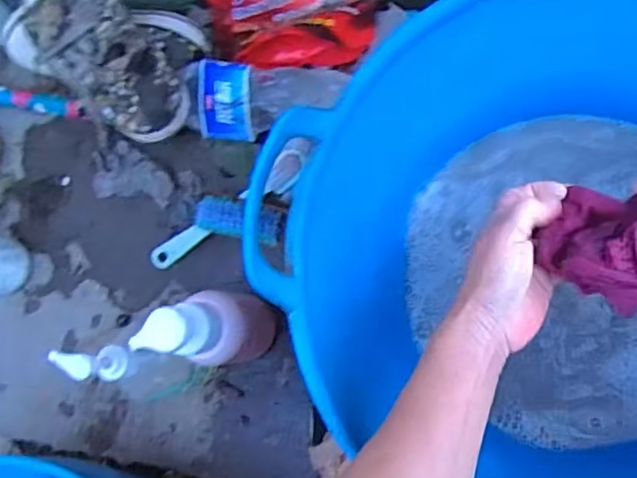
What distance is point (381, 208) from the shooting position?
0.49 metres

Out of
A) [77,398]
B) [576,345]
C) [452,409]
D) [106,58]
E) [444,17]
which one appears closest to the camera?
[452,409]

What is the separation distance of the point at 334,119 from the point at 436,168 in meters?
0.14

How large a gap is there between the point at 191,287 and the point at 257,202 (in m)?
0.31

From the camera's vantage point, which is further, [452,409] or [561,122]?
[561,122]

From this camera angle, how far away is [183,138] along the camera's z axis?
681mm

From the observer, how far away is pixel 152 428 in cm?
62.2

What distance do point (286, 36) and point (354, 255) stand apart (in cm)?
24.6

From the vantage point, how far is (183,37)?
0.61 metres

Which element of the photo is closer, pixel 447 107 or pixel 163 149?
pixel 447 107

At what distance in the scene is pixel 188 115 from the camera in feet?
1.91

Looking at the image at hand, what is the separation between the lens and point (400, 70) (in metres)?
0.43

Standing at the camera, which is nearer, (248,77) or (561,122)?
(561,122)

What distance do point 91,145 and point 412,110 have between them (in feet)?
1.35

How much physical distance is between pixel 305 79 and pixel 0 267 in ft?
1.30

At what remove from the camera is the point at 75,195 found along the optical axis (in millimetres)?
711

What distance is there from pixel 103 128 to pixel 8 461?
36.3 cm

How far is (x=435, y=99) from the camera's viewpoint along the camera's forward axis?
465 millimetres

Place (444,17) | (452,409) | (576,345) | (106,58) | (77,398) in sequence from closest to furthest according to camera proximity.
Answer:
1. (452,409)
2. (444,17)
3. (576,345)
4. (106,58)
5. (77,398)

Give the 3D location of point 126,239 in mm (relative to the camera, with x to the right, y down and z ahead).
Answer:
(-213, 2, 683)

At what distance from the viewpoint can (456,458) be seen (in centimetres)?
30.1

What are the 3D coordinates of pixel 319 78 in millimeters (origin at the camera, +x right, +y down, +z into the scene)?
(4, -159, 590)

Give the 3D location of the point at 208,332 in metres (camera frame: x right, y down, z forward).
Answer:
(-0.090, 0.080, 0.500)
